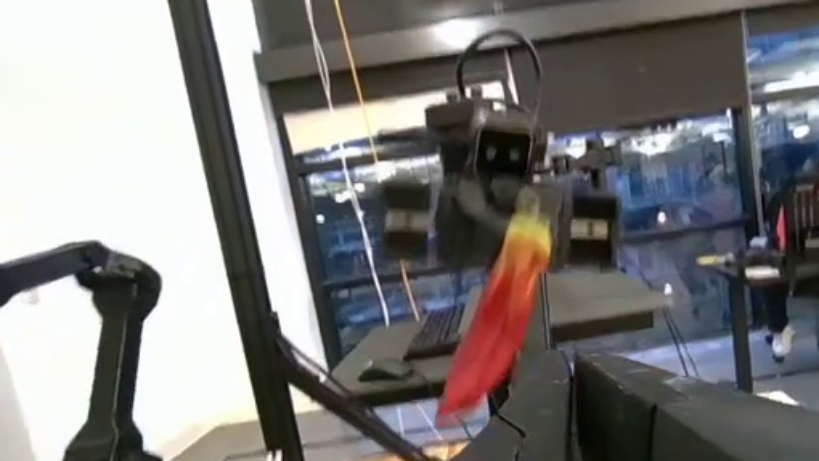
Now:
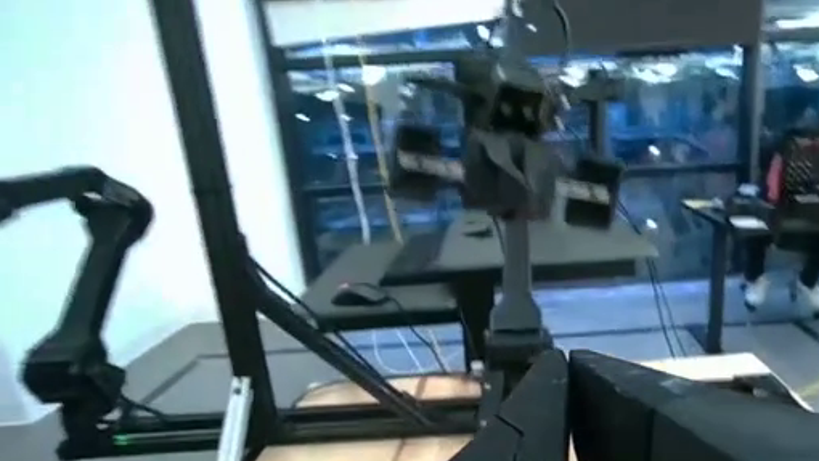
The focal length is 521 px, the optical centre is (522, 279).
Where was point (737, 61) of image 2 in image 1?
[731, 125]
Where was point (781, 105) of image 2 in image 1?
[779, 161]
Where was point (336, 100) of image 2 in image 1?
[352, 199]
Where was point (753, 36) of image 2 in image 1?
[743, 99]
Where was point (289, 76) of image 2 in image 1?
[308, 181]
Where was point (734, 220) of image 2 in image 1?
[748, 272]
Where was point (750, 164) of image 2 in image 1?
[757, 219]
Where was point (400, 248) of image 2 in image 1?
[421, 326]
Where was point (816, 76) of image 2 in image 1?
[809, 131]
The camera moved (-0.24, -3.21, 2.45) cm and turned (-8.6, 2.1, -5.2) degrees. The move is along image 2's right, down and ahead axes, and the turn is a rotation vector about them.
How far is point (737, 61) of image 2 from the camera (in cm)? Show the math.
Match in image 1: (731, 125)
Lens distortion: small
Corrected for the turn = (731, 125) rotated by (8.6, -2.1, 5.2) degrees = (737, 59)
Disparity in y = 59 − 61 = -2 px, too small to triangulate
Estimated depth ≈ 333.8 cm
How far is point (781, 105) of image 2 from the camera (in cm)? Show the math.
Match in image 1: (779, 161)
Lens distortion: small
Corrected for the turn = (779, 161) rotated by (8.6, -2.1, 5.2) degrees = (779, 102)
Disparity in y = 102 − 105 = -3 px, too small to triangulate
Estimated depth ≈ 341.7 cm
